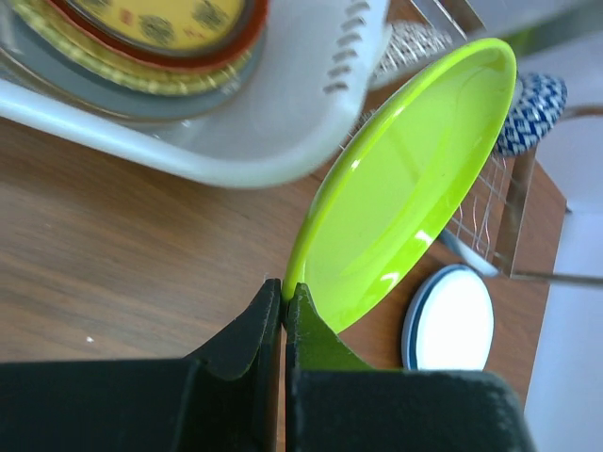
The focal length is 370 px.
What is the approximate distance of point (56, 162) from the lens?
0.257 m

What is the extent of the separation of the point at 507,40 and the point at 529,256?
654 millimetres

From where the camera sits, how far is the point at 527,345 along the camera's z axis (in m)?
0.715

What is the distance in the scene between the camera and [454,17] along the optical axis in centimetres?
47.5

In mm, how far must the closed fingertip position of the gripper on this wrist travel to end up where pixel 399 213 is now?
91

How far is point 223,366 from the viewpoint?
69 mm

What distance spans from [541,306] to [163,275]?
0.757 metres

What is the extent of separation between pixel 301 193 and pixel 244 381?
33.6 centimetres

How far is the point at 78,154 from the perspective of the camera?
10.45 inches

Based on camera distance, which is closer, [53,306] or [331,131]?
[331,131]

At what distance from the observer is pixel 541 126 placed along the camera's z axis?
439 mm

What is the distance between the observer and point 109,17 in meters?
0.217

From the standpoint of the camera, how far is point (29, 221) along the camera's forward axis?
0.250 meters

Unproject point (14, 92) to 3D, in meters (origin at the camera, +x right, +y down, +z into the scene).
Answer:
(-0.110, -0.051, 0.136)

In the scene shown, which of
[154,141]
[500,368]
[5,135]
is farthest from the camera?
[500,368]

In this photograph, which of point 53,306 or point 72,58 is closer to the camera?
point 72,58

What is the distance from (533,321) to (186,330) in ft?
2.299

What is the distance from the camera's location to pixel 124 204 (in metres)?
0.285

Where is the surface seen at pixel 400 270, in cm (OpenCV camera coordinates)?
(5.6, 2.5, 22.2)

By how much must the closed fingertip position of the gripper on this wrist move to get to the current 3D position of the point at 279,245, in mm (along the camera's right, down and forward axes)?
(-20, -8, 222)

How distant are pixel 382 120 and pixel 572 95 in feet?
1.988

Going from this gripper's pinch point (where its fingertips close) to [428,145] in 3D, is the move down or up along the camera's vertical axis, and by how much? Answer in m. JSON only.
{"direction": "up", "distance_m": 0.067}

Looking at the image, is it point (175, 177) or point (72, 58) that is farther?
point (175, 177)

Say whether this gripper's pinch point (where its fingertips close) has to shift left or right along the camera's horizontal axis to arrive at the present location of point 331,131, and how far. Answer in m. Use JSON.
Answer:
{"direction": "right", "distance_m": 0.022}

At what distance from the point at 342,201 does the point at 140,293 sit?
0.212 metres

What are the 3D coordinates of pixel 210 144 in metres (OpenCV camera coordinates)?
(-0.073, -0.063, 0.274)

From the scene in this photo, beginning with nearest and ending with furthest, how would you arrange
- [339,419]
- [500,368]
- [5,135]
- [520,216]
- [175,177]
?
[339,419] < [5,135] < [175,177] < [520,216] < [500,368]
